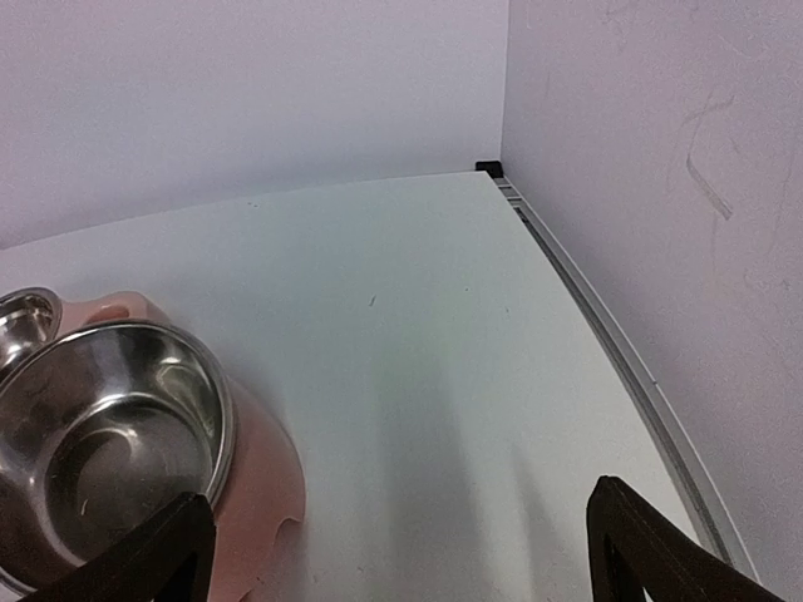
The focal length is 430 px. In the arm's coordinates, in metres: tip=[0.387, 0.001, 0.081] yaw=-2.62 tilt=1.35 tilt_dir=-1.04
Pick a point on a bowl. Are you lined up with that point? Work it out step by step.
Bowl: pixel (118, 417)
Where the gripper would land if lowered vertically: (401, 593)
Gap right in the image ≈ -0.138 m
Gap up in the image ≈ 0.067 m
Image right, in the arm's axes = (cos(yaw), sin(yaw)) = (cos(-2.62), sin(-2.62)) = (-0.867, -0.498)
Image up, in the arm's axes = (-sin(yaw), cos(yaw)) = (0.498, -0.867)
Move = gap right × image right + gap up × image up = -0.138 × (-0.867, -0.498) + 0.067 × (0.498, -0.867) = (0.153, 0.011) m
Goal = tip + move = (0.387, 0.001) + (0.153, 0.011) = (0.540, 0.012) m
Length of the move = √(0.153² + 0.011²) = 0.153 m
Lined up (within 0.02 m)? 0.153 ≥ 0.02, so no
